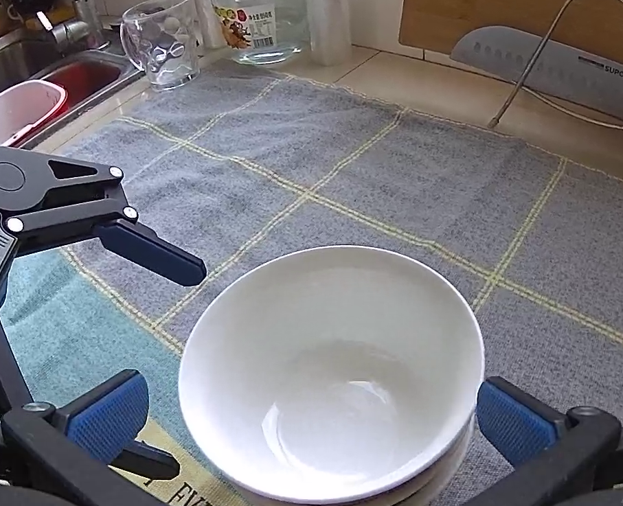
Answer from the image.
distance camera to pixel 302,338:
22.2 centimeters
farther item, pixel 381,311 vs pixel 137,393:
Pixel 381,311
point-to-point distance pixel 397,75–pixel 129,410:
48.6 centimeters
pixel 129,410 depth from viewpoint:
11.7 centimeters
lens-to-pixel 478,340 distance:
17.1 centimeters
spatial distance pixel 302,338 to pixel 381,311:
3.7 centimeters
